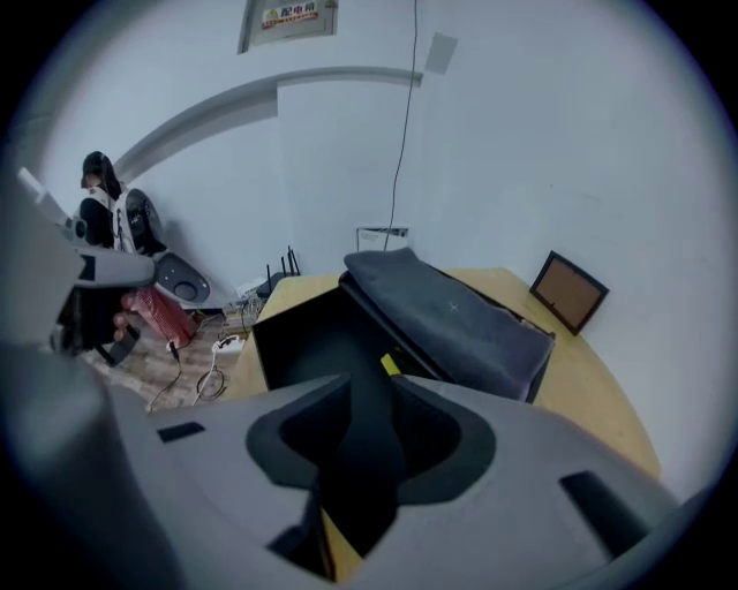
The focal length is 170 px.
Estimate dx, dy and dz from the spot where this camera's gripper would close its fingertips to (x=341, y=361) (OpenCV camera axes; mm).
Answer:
(-28, 36, 103)

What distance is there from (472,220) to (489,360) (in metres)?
0.587

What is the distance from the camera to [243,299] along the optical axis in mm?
876

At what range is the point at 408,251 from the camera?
0.903 ft

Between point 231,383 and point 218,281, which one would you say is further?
point 218,281

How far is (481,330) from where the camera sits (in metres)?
0.143

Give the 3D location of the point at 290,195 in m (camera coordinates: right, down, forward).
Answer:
(-0.401, -0.484, 0.768)

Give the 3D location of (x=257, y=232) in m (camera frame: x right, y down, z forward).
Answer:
(-0.680, -0.359, 0.923)

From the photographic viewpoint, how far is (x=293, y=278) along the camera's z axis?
1.267 feet

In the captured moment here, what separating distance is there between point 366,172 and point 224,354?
1324 millimetres

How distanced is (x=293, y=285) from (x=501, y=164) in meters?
0.642

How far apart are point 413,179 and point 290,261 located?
0.804 metres

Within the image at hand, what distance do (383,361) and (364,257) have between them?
0.138 meters

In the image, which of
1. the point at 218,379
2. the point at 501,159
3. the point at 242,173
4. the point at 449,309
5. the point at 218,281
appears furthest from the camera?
the point at 218,281

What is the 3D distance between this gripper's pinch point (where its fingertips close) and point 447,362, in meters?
0.068

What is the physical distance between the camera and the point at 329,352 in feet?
0.720

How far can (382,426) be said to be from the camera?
14.7 centimetres

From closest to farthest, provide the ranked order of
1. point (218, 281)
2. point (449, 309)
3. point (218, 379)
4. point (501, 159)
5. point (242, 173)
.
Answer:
point (449, 309)
point (501, 159)
point (242, 173)
point (218, 379)
point (218, 281)

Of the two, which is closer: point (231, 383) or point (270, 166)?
point (231, 383)

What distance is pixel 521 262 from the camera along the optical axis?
36.4 centimetres

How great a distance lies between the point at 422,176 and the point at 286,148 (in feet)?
2.221

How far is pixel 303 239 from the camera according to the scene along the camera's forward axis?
0.911 m

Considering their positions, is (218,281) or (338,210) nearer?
(338,210)

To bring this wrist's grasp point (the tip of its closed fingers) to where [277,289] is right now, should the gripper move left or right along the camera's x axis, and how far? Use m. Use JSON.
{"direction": "left", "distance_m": 0.191}

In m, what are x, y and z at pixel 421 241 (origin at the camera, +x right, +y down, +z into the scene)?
(0.285, -0.276, 0.919)

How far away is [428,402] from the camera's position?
0.069m

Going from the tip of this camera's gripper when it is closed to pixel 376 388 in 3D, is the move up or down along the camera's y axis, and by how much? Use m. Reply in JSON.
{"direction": "down", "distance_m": 0.057}
